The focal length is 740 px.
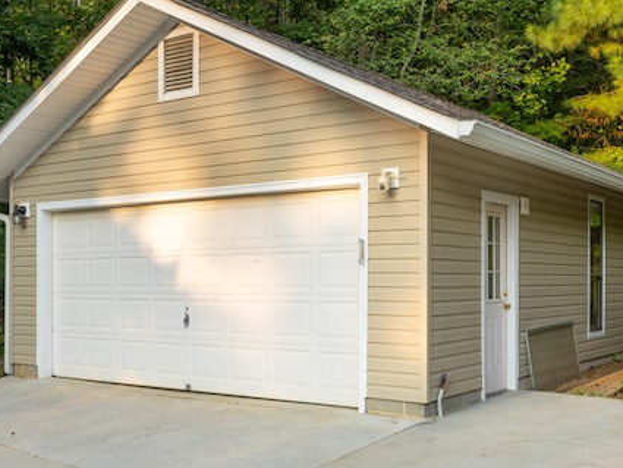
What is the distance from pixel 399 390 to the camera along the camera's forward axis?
6312 mm

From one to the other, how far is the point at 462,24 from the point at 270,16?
15.4 feet

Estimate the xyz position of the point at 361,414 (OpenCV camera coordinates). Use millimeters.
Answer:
(435, 1571, 6426)

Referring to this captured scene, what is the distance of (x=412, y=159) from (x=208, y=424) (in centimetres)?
290

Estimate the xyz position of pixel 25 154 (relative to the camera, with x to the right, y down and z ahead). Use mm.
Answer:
(-3606, -999, 9275)

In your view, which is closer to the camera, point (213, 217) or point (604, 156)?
point (213, 217)

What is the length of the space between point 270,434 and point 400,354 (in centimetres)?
131

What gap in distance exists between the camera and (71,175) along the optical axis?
351 inches

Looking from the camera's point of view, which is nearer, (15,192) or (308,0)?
(15,192)

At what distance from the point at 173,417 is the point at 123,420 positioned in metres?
0.46

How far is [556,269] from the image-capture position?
8.56m

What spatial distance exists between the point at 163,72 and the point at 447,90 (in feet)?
25.6

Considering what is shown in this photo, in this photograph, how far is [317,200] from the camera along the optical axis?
275 inches

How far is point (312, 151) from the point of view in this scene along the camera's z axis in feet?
22.6

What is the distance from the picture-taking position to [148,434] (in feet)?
20.3

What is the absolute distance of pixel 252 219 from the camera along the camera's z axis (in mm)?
7424

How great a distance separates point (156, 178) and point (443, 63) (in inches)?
316

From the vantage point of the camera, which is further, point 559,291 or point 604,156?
point 604,156

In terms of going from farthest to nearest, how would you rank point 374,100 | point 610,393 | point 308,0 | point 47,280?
point 308,0
point 47,280
point 610,393
point 374,100

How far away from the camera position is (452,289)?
662cm

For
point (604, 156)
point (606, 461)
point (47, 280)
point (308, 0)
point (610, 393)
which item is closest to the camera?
point (606, 461)

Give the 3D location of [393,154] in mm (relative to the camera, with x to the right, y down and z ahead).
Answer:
(717, -692, 6433)

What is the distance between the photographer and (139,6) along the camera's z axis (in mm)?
7603
